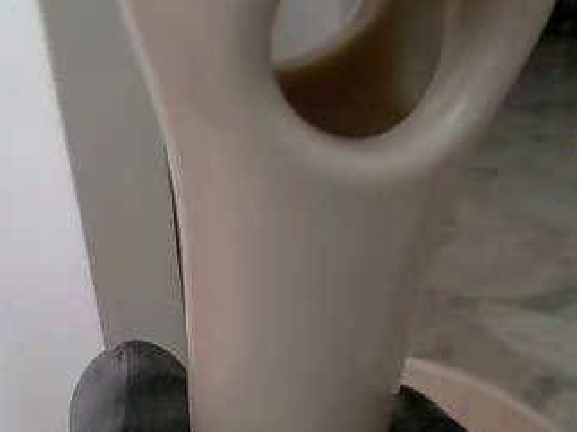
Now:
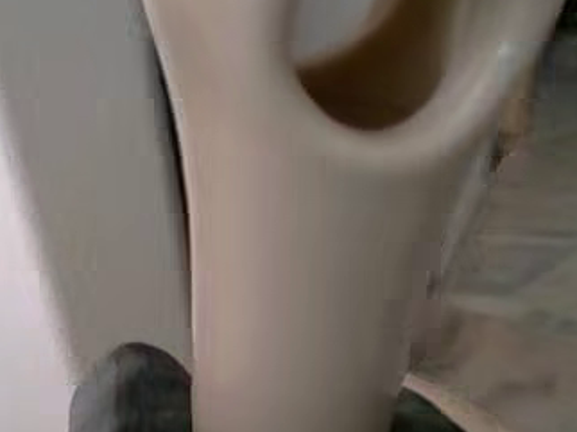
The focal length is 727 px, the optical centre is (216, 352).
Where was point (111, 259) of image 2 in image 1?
[126, 214]
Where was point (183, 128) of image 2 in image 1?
on the gripper
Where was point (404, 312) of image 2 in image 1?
on the gripper
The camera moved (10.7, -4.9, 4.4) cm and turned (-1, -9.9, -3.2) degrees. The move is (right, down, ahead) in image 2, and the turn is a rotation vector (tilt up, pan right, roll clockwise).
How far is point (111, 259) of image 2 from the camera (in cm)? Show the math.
In image 1: (126, 214)
Lens distortion: small
With the camera's turn undone = (126, 214) rotated by (1, 9.9, 3.2) degrees = (260, 200)
Parallax in x = 260 − 111 = 149 px
Pixels from centre = 260 − 216 = 44 px
Depth = (focal length × move right − pixels from centre × move ahead) / parallax = (727 × 10.7 − 44 × 4.4) / 149 = (7778.9 − 193.6) / 149 = 7585.3 / 149 = 50.9 cm
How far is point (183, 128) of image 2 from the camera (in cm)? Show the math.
In image 1: it moves with the camera, so can't triangulate
Depth ≈ 6.0 cm
